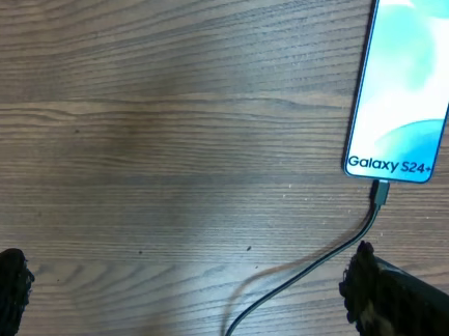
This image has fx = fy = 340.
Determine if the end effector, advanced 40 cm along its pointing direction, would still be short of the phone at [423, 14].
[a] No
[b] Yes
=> a
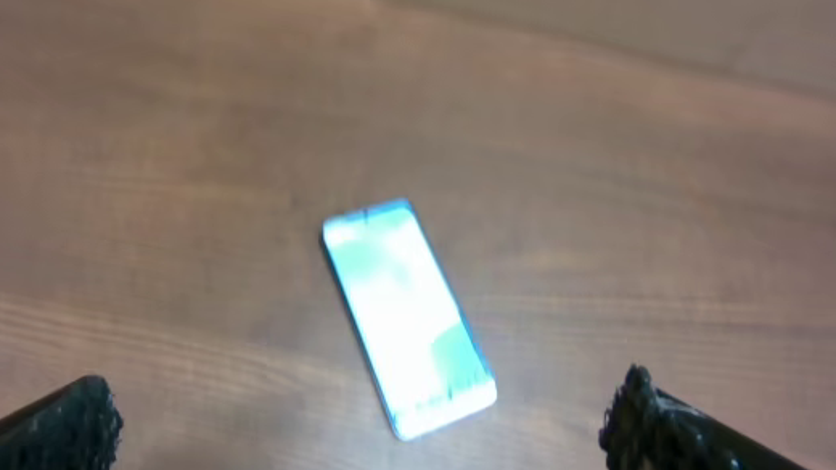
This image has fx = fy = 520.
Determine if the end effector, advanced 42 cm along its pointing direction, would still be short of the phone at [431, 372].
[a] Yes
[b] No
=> b
